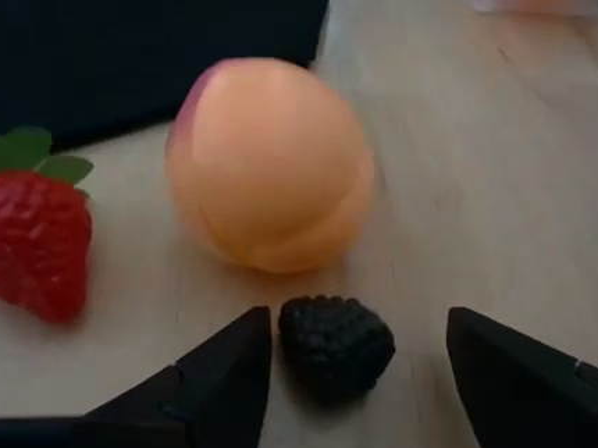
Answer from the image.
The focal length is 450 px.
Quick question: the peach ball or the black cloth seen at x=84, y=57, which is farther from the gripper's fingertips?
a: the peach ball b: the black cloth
b
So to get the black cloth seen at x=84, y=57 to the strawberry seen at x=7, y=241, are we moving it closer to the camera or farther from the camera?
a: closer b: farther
a
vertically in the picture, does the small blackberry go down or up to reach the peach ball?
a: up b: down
a
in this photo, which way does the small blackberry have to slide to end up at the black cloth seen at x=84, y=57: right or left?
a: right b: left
b
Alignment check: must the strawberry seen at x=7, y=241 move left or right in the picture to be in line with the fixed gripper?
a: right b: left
a
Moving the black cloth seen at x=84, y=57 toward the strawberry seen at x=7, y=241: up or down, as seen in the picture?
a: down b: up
a
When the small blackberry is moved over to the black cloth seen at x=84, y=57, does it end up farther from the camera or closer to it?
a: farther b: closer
a
